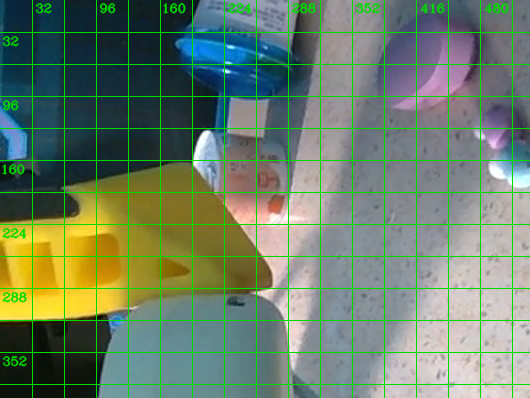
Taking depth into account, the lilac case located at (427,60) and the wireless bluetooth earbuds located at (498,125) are five centimetres apart.
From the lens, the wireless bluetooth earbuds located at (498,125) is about thirty centimetres away.
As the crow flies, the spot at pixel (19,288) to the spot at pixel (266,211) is forty-one centimetres.
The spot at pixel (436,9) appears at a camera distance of thirty-seven centimetres.
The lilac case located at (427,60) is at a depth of thirty-three centimetres.
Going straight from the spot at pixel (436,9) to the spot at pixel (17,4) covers forty-seven centimetres.
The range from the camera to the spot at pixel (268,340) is ten centimetres.
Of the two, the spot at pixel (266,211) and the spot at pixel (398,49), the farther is the spot at pixel (266,211).
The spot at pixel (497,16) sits thirty-two centimetres from the camera.
